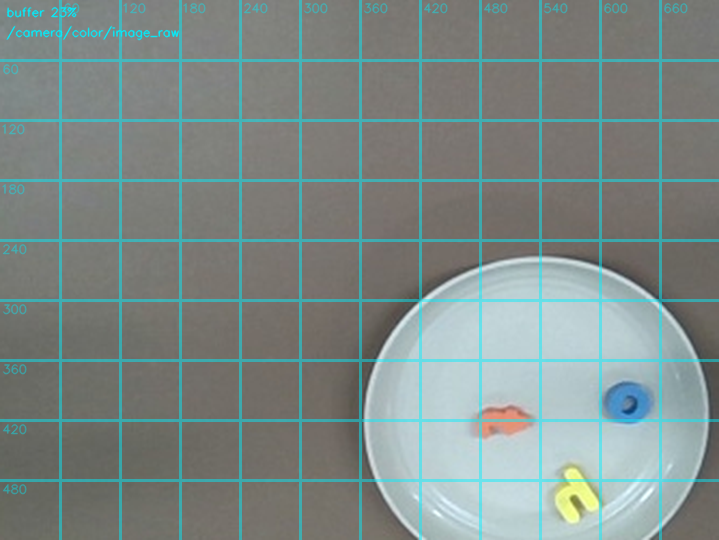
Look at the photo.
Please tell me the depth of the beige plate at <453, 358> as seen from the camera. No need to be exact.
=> 49 centimetres
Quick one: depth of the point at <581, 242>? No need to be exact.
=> 47 centimetres
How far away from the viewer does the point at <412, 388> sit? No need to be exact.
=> 49 centimetres
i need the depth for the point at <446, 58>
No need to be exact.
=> 46 centimetres
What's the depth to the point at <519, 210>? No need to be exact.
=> 47 centimetres
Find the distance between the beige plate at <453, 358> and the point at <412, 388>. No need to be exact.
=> 3 centimetres
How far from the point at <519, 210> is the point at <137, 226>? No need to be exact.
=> 22 centimetres
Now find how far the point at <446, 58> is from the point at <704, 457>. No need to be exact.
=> 28 centimetres
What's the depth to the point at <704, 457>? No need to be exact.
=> 48 centimetres
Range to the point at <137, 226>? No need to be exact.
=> 50 centimetres
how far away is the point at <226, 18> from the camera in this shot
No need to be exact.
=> 47 centimetres
